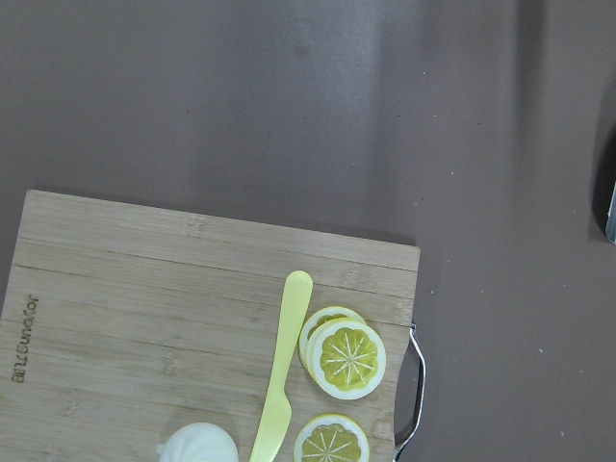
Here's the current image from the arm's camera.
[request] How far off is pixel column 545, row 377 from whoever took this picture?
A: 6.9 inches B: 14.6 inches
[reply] B
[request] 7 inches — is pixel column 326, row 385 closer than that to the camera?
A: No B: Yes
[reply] A
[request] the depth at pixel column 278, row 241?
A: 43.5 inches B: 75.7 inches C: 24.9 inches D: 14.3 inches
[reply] D
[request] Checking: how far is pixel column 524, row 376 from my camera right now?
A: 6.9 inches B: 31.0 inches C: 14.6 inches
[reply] C
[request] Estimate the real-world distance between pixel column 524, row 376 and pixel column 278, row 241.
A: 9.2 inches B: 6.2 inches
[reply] A
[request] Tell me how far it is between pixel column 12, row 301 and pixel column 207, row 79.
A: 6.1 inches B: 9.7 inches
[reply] B
